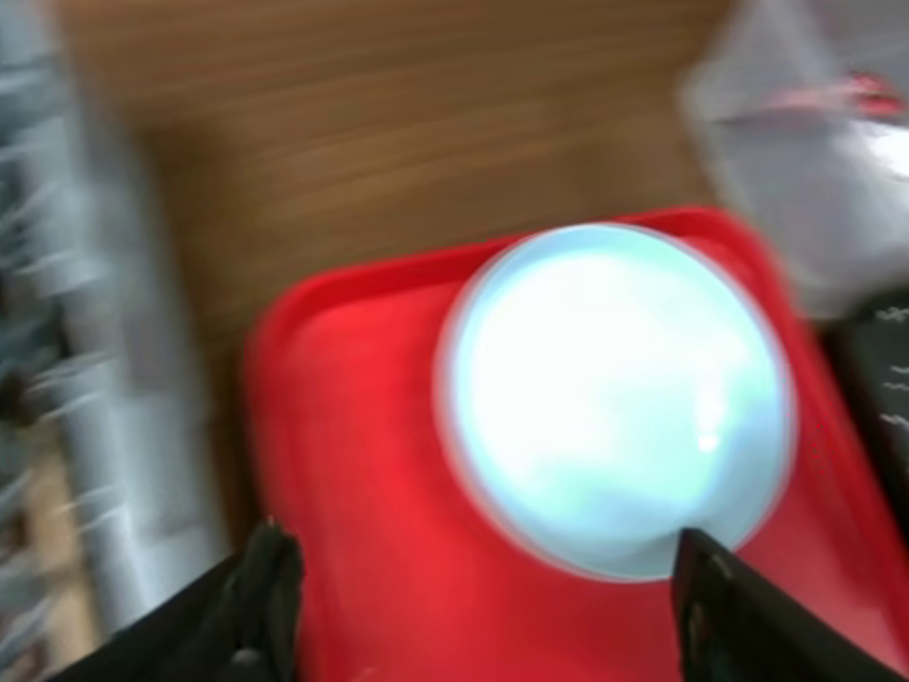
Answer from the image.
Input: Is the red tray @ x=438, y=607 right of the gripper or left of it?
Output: Left, no doubt.
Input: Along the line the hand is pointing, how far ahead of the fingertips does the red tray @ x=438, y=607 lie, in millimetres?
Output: I'd say 129 mm.
